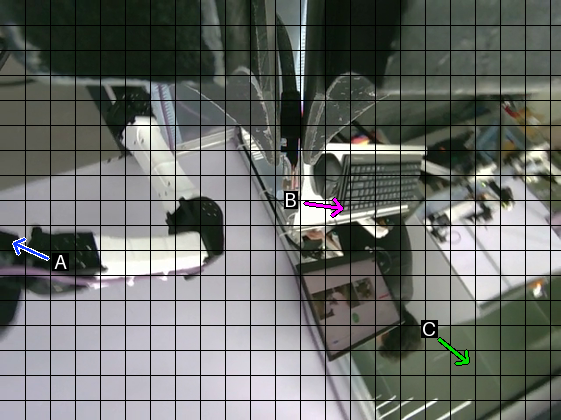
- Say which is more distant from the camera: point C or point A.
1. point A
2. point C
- 2
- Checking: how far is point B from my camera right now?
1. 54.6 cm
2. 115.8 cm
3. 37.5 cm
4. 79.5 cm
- 4
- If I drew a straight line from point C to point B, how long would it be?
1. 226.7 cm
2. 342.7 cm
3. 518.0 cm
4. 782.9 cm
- 2
